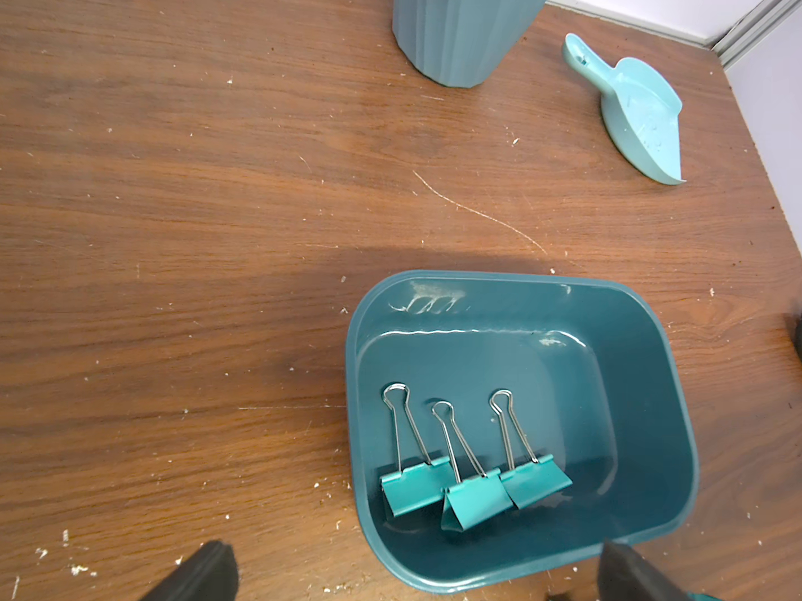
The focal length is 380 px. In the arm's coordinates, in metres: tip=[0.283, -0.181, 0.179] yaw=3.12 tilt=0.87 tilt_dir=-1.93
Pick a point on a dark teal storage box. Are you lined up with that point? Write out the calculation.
Dark teal storage box: at (563, 340)
Spot straight below the gripper: (317, 500)
Offset right in the image ≈ 0.205 m
Offset up in the image ≈ 0.118 m
Image right, in the arm's axes = (cos(yaw), sin(yaw)) = (cos(3.12), sin(3.12)) = (-1.000, 0.022)
Image up, in the arm's axes = (-sin(yaw), cos(yaw)) = (-0.022, -1.000)
Move = offset right × image right + offset up × image up = 0.205 × (-1.000, 0.022) + 0.118 × (-0.022, -1.000) = (-0.208, -0.113) m
Goal = tip + move = (0.283, -0.181) + (-0.208, -0.113) = (0.075, -0.294) m
Length of the move = √((-0.208)² + (-0.113)²) = 0.237 m
Lined up (within 0.02 m)? 0.237 ≥ 0.02, so no
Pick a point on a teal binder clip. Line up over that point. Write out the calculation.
Teal binder clip: at (416, 485)
Spot straight below the gripper: (317, 500)
Offset right in the image ≈ 0.062 m
Offset up in the image ≈ 0.008 m
Image right, in the arm's axes = (cos(yaw), sin(yaw)) = (cos(3.12), sin(3.12)) = (-1.000, 0.022)
Image up, in the arm's axes = (-sin(yaw), cos(yaw)) = (-0.022, -1.000)
Move = offset right × image right + offset up × image up = 0.062 × (-1.000, 0.022) + 0.008 × (-0.022, -1.000) = (-0.062, -0.007) m
Goal = tip + move = (0.283, -0.181) + (-0.062, -0.007) = (0.221, -0.188) m
Length of the move = √((-0.062)² + (-0.007)²) = 0.062 m
Lined up before the move (within 0.02 m)? 0.062 ≥ 0.02, so no
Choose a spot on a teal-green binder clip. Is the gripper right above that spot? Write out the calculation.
Teal-green binder clip: at (476, 497)
Spot straight below the gripper: (317, 500)
Offset right in the image ≈ 0.099 m
Offset up in the image ≈ 0.001 m
Image right, in the arm's axes = (cos(yaw), sin(yaw)) = (cos(3.12), sin(3.12)) = (-1.000, 0.022)
Image up, in the arm's axes = (-sin(yaw), cos(yaw)) = (-0.022, -1.000)
Move = offset right × image right + offset up × image up = 0.099 × (-1.000, 0.022) + 0.001 × (-0.022, -1.000) = (-0.099, 0.001) m
Goal = tip + move = (0.283, -0.181) + (-0.099, 0.001) = (0.184, -0.180) m
Length of the move = √((-0.099)² + 0.001²) = 0.099 m
Lined up (within 0.02 m)? 0.099 ≥ 0.02, so no
